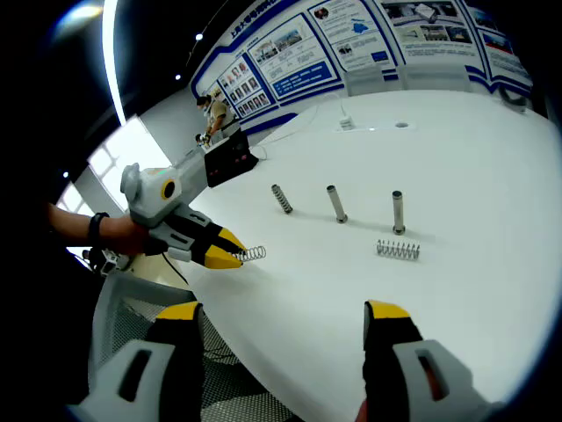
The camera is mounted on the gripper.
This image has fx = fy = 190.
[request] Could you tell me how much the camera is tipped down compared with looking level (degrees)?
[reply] 33
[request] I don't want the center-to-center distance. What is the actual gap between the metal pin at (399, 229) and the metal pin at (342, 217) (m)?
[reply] 0.070
